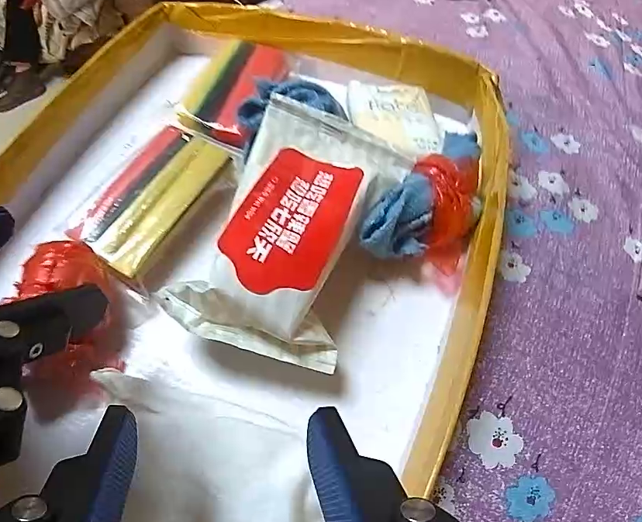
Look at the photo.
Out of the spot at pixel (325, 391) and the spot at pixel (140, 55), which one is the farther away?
the spot at pixel (140, 55)
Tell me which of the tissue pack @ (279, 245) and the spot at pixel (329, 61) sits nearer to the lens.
the tissue pack @ (279, 245)
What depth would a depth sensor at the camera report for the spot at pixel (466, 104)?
0.273 m
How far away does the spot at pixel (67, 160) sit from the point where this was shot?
0.249 m
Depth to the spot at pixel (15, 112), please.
1.584 m
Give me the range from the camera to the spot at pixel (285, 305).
0.164 m
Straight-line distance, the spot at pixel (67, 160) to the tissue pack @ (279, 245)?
0.161 m
